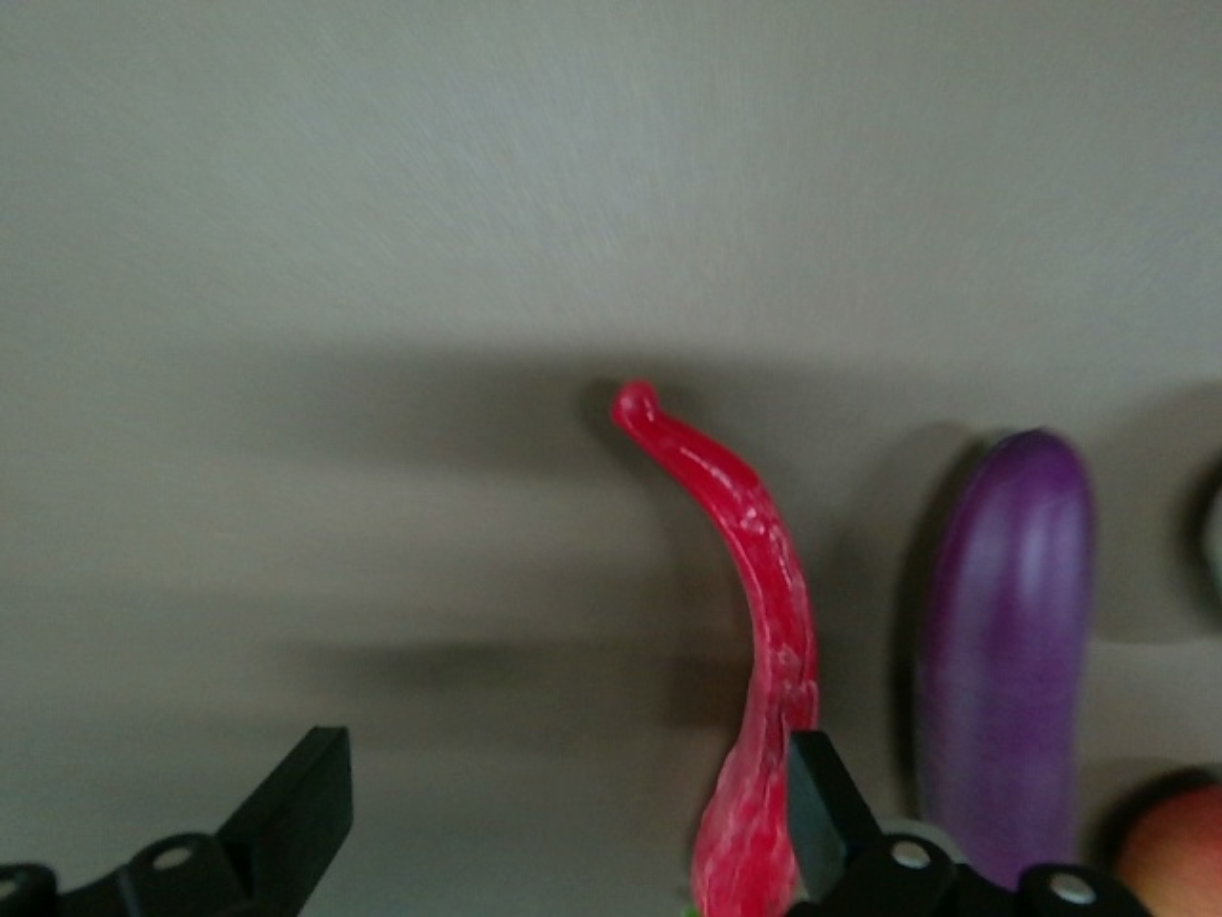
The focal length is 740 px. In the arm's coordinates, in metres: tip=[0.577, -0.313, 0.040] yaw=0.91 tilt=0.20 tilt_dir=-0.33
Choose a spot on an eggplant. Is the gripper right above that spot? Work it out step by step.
Eggplant: at (1007, 648)
Spot straight below the gripper: (569, 644)
Offset right in the image ~ 0.108 m
Offset up in the image ~ 0.009 m
Image right, in the arm's axes = (cos(yaw), sin(yaw)) = (cos(0.91), sin(0.91)) = (0.614, 0.790)
Image up, in the arm's axes = (-sin(yaw), cos(yaw)) = (-0.790, 0.614)
Move = offset right * image right + offset up * image up = 0.108 * (0.614, 0.790) + 0.009 * (-0.790, 0.614) = (0.059, 0.091) m
Goal = tip + move = (0.577, -0.313) + (0.059, 0.091) = (0.636, -0.222) m
Distance to move = sqrt(0.059**2 + 0.091**2) = 0.108 m
Lined up (within 0.02 m)? 0.108 >= 0.02, so no
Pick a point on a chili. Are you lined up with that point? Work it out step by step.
Chili: at (783, 616)
Spot straight below the gripper: (569, 644)
Offset right in the image ~ 0.055 m
Offset up in the image ~ 0.016 m
Image right, in the arm's axes = (cos(yaw), sin(yaw)) = (cos(0.91), sin(0.91)) = (0.614, 0.790)
Image up, in the arm's axes = (-sin(yaw), cos(yaw)) = (-0.790, 0.614)
Move = offset right * image right + offset up * image up = 0.055 * (0.614, 0.790) + 0.016 * (-0.790, 0.614) = (0.021, 0.053) m
Goal = tip + move = (0.577, -0.313) + (0.021, 0.053) = (0.598, -0.260) m
Distance to move = sqrt(0.021**2 + 0.053**2) = 0.057 m
Lined up (within 0.02 m)? 0.057 >= 0.02, so no
